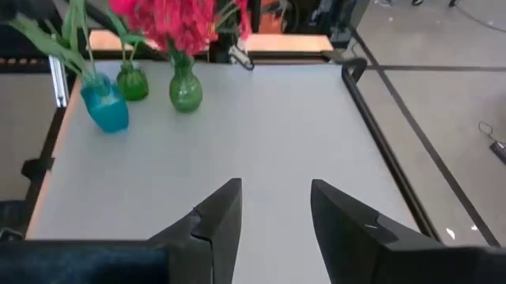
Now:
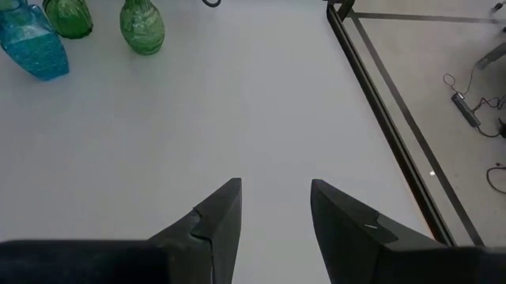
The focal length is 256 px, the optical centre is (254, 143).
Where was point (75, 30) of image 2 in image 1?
[135, 94]
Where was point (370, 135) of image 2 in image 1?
[381, 184]
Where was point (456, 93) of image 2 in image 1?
[495, 142]
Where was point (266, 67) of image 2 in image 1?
[285, 122]
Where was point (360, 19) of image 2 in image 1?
[385, 71]
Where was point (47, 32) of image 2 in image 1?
[118, 100]
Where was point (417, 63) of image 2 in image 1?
[447, 112]
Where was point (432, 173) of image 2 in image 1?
[474, 227]
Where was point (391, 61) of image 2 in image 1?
[419, 111]
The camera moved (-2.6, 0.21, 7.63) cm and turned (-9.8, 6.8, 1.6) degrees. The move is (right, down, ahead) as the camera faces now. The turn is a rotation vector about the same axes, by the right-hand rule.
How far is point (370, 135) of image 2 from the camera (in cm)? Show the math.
Match in image 1: (381, 184)
Lens distortion: small
Without the rotation = (381, 184) rotated by (9.8, -6.8, -1.6) degrees = (344, 136)
Parallax in x = 344 − 370 = -26 px
Pixels from centre = 344 − 254 = 90 px
Depth = (focal length × move right − pixels from centre × move ahead) / parallax = (256 × (-2.6) − 90 × 7.63) / (-26) = (-665.6 − 686.7) / (-26) = -1352.3 / (-26) = 52.0 cm
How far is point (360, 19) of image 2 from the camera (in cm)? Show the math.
Match in image 1: (385, 71)
Lens distortion: small
Without the rotation = (385, 71) rotated by (9.8, -6.8, -1.6) degrees = (353, 23)
Parallax in x = 353 − 360 = -7 px, too small to triangulate
Depth by eye ≈ 219.6 cm
